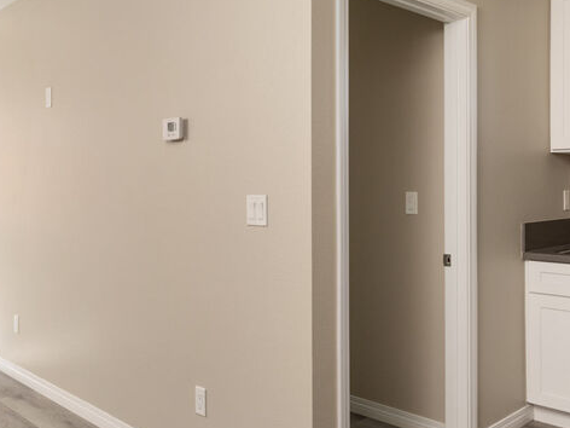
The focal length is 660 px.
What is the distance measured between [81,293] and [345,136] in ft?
6.40

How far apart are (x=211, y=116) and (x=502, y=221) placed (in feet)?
5.13

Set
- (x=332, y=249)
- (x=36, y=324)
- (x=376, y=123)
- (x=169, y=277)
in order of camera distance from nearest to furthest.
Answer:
1. (x=332, y=249)
2. (x=169, y=277)
3. (x=376, y=123)
4. (x=36, y=324)

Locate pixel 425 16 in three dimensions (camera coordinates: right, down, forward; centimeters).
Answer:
(67, -95, 308)

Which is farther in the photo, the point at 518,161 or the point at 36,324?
the point at 36,324

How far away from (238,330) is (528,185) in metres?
1.80

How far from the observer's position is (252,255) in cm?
253

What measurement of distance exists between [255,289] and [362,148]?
137 cm

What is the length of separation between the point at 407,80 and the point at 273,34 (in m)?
1.13

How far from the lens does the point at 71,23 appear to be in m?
3.75

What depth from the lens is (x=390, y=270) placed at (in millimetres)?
3485

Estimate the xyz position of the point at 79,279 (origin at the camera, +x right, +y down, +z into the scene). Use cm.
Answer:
(-112, 36, 367)

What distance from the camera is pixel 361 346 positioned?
3.69 m

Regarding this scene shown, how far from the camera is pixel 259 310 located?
8.26 feet

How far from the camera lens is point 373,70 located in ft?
11.5

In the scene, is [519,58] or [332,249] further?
[519,58]

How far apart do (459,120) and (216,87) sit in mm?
1123

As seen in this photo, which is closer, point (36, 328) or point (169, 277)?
point (169, 277)

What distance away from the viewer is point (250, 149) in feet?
8.28

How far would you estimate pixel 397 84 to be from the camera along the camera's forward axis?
337 centimetres

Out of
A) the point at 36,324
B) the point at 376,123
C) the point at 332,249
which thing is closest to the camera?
the point at 332,249

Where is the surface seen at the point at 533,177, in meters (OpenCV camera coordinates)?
(1.34, -0.20, 3.47)

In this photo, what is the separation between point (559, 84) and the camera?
3522mm
